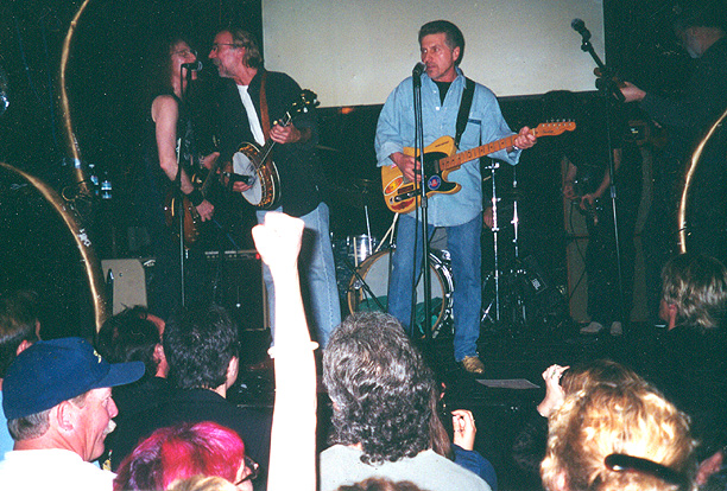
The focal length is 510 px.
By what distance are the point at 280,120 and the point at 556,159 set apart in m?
4.95

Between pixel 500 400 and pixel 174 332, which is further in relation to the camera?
pixel 500 400

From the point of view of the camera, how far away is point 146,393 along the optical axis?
92.6 inches

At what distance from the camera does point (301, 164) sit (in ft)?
12.4

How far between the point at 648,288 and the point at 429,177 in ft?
8.40

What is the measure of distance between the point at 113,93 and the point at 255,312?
262cm

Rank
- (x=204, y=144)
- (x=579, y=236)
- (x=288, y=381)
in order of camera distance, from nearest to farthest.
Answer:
1. (x=288, y=381)
2. (x=204, y=144)
3. (x=579, y=236)

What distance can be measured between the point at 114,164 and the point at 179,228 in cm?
212

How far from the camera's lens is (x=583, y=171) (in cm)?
570

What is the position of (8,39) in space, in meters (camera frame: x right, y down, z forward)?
(-2.92, -1.70, 4.24)

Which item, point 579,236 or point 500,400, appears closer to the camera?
point 500,400

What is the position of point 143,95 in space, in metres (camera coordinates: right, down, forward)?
(-2.22, -1.51, 5.18)

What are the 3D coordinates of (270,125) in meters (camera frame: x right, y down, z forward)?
(-0.68, -0.89, 3.78)

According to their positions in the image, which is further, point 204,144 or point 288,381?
point 204,144

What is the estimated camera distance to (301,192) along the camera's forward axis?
147 inches

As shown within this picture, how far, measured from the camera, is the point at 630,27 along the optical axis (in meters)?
5.53

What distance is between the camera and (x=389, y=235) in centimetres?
625

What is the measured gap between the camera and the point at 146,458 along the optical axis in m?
1.18

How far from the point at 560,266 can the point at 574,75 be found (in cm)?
271

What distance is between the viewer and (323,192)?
385cm

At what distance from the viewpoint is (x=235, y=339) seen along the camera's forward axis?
226cm

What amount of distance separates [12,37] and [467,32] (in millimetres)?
4048

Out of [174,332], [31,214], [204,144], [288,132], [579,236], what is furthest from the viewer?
[579,236]
